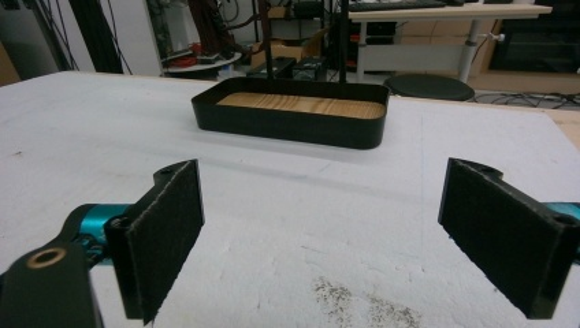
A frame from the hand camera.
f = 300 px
**Question:** quick q: pixel (267, 306) under 30 centimetres from the cam? Answer in JSON.
**Answer:** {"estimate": true}

**Question:** What depth would a depth sensor at the camera report for pixel (510, 60) (centimeters)? Answer in JSON.
**Answer:** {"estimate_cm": 215.6}

**Question:** what depth is pixel (257, 243) at
[centimeters] Answer in JSON.
**Answer:** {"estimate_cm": 17.7}

**Question:** Report the depth value at pixel (333, 291). [centimeters] Answer in JSON.
**Answer:** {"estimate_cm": 14.8}

**Question:** Along the viewing direction, how far away is pixel (497, 141) (centimeters)? Answer in JSON.
**Answer:** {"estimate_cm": 26.7}

**Question:** In the actual world, pixel (510, 60) is how far from pixel (257, 243) (centimeters)? Answer in JSON.
**Answer:** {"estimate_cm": 269.1}

**Question:** What distance is pixel (397, 170) from the camera at (centimeters)? Answer in JSON.
**Answer:** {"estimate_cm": 23.5}

**Question:** Need depth of pixel (301, 115) from the camera. [centimeters] Answer in JSON.
**Answer:** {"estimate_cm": 26.7}

